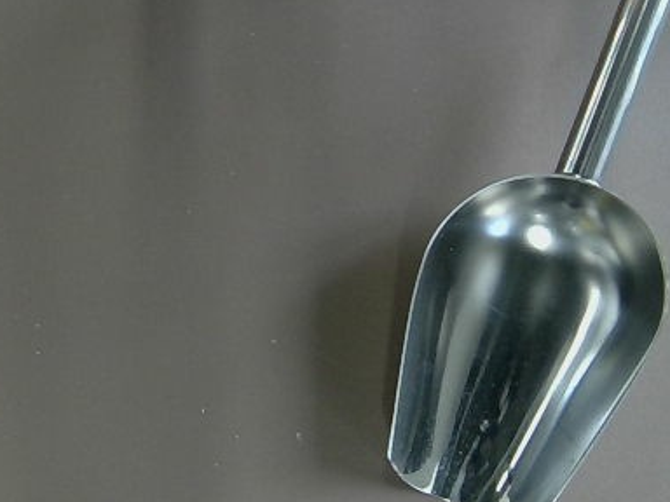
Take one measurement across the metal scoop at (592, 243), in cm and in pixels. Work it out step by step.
Real size ≈ 8.0 cm
Edges: (483, 190), (663, 279)
Apparent size = sqrt((663 - 483)^2 + (279 - 190)^2) = 201 px
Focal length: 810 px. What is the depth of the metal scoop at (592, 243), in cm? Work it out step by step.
Distance = focal length * real size / apparent size = 810 * 8.0 / 201 = 32.2 cm
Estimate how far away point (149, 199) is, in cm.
36.7
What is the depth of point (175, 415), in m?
0.360
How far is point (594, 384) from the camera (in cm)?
33.4
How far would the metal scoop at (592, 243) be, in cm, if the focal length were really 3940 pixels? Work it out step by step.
Distance = focal length * real size / apparent size = 3940 * 8.0 / 201 = 156.8 cm
